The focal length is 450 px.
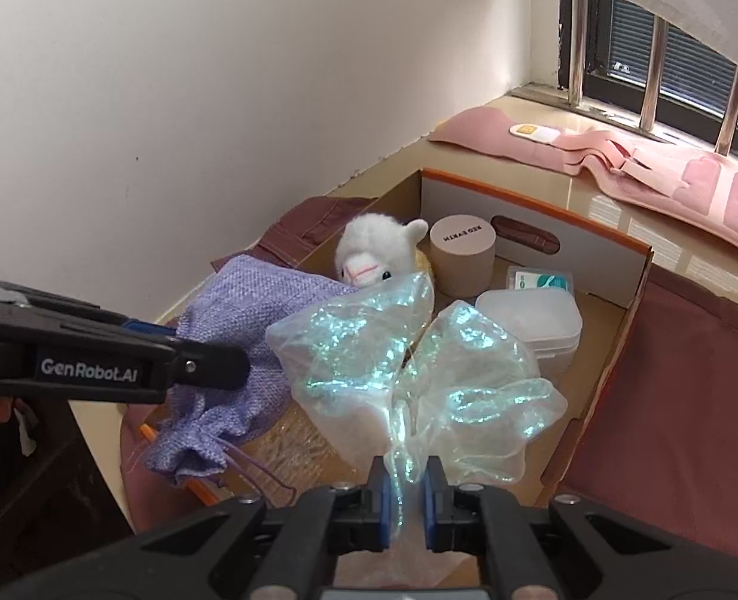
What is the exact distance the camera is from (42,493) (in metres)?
0.596

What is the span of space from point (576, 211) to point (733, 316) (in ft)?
0.681

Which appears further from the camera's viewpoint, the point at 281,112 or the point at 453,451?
the point at 281,112

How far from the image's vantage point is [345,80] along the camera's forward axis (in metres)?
0.479

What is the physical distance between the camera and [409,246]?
270 millimetres

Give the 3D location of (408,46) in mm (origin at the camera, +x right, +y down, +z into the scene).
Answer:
(44, -336, 517)

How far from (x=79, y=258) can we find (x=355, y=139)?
347 millimetres

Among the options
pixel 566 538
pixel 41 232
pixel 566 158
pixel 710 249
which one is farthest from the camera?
pixel 566 158

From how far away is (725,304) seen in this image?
0.311 meters

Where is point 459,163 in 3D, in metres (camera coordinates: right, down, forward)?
(0.113, -0.179, 0.553)

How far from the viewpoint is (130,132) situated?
333 mm

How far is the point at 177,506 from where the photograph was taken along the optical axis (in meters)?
0.274

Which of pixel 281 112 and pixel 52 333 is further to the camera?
pixel 281 112

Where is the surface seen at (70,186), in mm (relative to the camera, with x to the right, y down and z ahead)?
(-254, -106, 311)

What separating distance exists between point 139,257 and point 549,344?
36.8 centimetres

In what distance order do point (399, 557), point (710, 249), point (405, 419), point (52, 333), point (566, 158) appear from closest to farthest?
point (52, 333) < point (399, 557) < point (405, 419) < point (710, 249) < point (566, 158)

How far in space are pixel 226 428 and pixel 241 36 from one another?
36.3cm

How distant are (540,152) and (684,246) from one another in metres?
0.233

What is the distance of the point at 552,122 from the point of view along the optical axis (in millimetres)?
612

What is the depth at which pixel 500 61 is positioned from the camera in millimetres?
669

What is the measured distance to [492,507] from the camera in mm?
80

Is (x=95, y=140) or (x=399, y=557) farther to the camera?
(x=95, y=140)

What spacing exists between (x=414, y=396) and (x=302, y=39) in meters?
0.417
